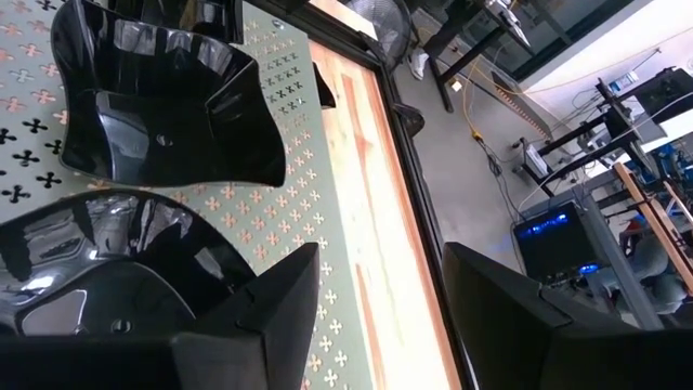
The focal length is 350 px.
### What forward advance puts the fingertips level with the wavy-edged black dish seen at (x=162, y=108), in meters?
Around 0.085 meters

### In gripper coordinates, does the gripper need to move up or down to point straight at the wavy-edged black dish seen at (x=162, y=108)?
Up

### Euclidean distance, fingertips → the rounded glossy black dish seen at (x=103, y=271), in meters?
Around 0.103 meters

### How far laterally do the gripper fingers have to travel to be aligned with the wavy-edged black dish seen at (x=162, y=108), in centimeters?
Left 10.8 centimeters

